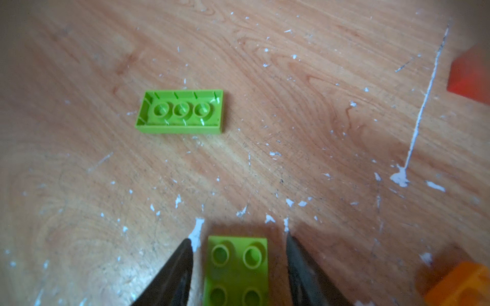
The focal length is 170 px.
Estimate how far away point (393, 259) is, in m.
0.100
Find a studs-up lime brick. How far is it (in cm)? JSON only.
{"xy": [235, 270], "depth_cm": 8.5}
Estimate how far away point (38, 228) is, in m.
0.120
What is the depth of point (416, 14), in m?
0.171
